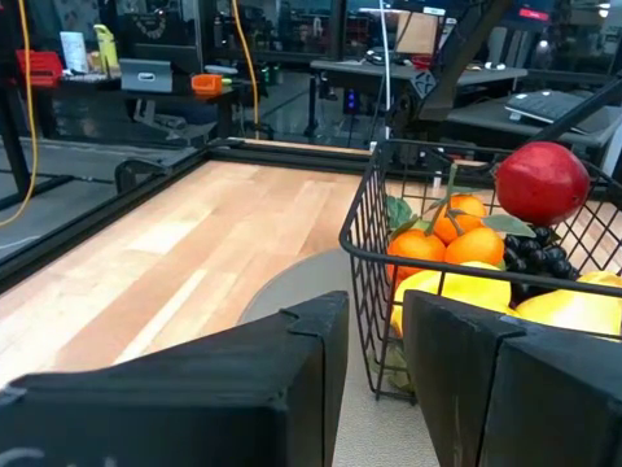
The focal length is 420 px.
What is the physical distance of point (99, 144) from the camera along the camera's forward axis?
3612 mm

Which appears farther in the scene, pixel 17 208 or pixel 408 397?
pixel 17 208

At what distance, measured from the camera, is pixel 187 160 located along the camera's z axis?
2.353 ft

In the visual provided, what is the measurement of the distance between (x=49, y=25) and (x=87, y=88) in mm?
1146

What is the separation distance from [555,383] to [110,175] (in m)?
3.372

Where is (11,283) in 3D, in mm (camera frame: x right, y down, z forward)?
(-282, 47, 411)

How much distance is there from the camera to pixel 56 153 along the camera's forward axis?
3484 mm

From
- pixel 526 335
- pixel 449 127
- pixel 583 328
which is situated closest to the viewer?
pixel 526 335

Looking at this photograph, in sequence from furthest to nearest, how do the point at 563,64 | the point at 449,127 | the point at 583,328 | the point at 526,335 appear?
the point at 563,64, the point at 449,127, the point at 583,328, the point at 526,335

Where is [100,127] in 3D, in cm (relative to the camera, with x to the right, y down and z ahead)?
(-171.6, -86.3, 354.5)

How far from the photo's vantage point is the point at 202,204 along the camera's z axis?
606 millimetres

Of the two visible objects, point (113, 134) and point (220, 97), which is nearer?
point (220, 97)

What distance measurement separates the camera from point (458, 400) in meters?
0.072

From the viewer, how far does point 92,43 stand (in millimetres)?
2420

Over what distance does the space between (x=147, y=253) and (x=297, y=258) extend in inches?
6.61

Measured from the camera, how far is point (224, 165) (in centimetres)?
76.1

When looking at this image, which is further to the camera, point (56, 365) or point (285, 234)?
point (285, 234)

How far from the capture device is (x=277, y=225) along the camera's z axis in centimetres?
55.5

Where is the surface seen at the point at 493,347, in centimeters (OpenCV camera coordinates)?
(2.7, 1.7, 6.0)

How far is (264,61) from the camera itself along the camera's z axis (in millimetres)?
3331

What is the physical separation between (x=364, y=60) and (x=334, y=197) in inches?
30.93

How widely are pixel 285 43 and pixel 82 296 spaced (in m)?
3.272

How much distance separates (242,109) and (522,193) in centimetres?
210.3
